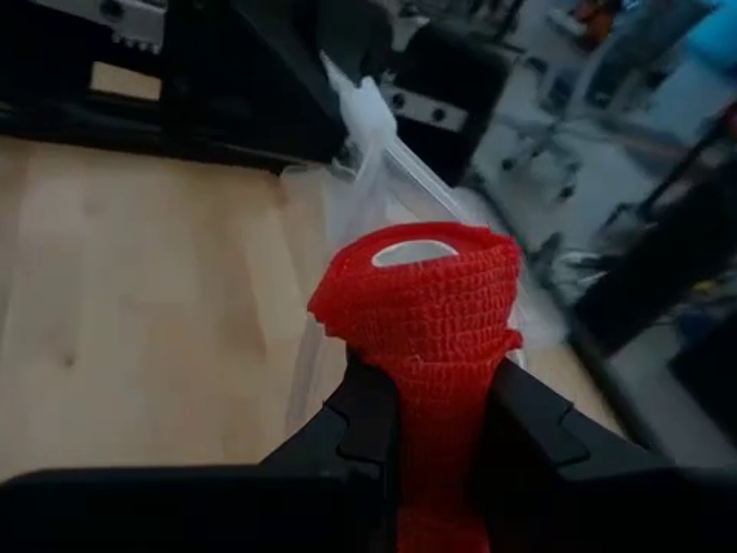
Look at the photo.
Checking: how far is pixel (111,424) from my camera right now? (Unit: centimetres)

31.9 centimetres

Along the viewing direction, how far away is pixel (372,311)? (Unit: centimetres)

8.7 centimetres

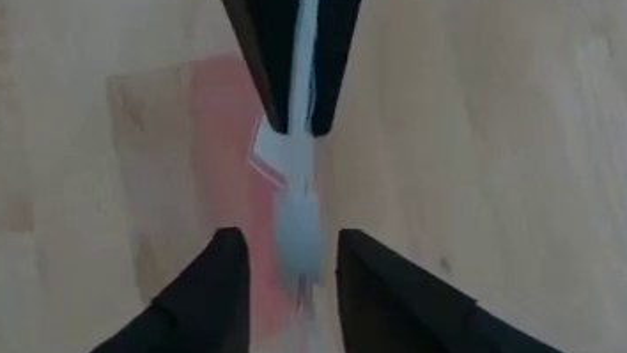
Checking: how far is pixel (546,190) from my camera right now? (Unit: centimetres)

30.3 centimetres

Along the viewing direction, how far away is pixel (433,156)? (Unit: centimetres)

29.3 centimetres

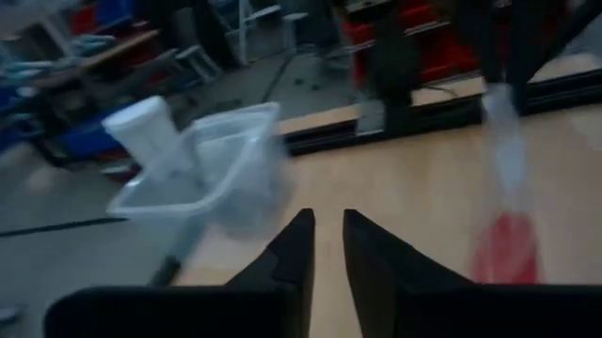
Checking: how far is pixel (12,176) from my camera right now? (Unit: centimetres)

416.9 centimetres

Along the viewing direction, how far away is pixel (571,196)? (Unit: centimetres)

35.7 centimetres

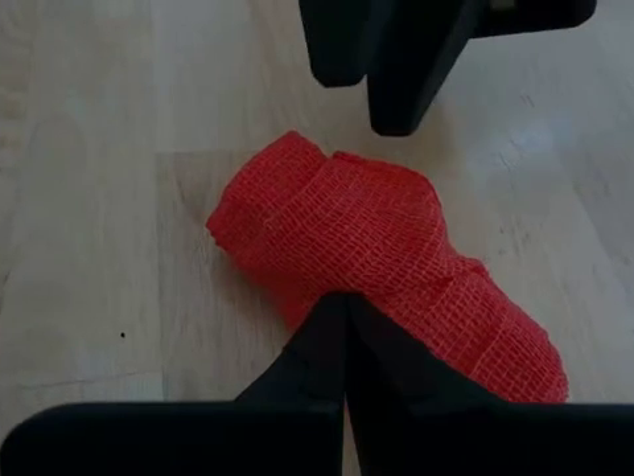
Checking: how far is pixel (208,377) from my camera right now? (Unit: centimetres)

12.0 centimetres

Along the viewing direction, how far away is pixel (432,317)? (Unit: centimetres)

10.9 centimetres

